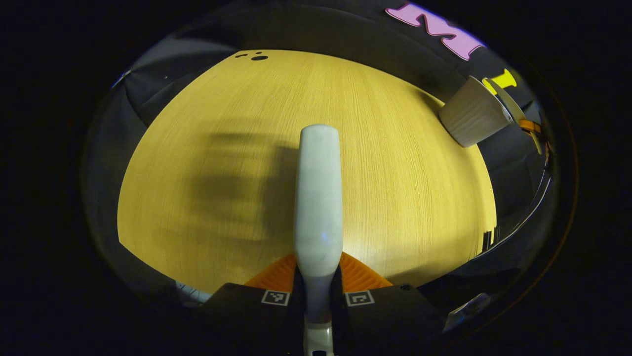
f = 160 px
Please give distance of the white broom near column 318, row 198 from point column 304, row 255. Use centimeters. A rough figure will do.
5 centimeters

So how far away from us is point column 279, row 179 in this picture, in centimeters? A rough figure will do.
20 centimeters

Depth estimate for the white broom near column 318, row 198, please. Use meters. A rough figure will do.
0.12 meters

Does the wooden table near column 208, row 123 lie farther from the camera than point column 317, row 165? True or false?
True

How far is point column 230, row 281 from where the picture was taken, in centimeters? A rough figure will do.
14 centimeters

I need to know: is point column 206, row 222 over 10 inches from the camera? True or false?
False

